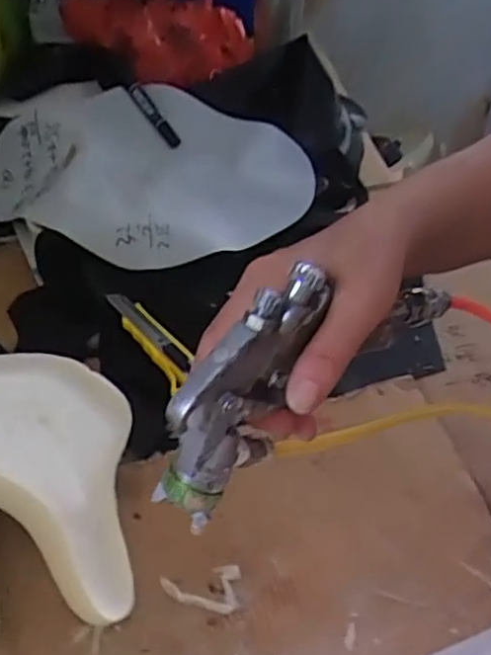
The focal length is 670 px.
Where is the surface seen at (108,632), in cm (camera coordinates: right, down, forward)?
(-11.7, 26.0, 55.7)

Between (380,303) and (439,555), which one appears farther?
(439,555)

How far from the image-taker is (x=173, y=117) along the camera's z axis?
0.88 m

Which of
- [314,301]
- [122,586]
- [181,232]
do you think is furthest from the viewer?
[181,232]

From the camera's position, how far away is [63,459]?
586mm

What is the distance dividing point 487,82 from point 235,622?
4.758 feet

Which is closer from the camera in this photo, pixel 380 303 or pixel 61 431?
pixel 380 303

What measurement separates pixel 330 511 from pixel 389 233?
34.6cm

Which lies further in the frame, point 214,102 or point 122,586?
point 214,102

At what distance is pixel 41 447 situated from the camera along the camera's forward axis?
0.58 metres

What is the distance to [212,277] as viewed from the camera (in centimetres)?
77.6

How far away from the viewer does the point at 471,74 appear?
1572mm

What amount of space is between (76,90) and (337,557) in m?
0.67

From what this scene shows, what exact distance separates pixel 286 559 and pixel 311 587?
1.24 inches

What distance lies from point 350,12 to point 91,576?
3.413 feet

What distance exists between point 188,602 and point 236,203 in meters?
0.46

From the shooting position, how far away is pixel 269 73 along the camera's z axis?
0.92 meters

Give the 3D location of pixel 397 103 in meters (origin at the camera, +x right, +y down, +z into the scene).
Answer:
(0.324, -0.478, 1.478)

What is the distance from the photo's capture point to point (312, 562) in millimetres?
588

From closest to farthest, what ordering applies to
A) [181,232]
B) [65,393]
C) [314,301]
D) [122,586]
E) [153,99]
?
[314,301] < [122,586] < [65,393] < [181,232] < [153,99]

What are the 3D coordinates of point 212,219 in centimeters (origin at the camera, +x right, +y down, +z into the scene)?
(-3.8, -12.5, 79.0)

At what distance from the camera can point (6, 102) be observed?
2.912 feet

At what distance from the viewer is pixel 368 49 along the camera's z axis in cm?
131.6
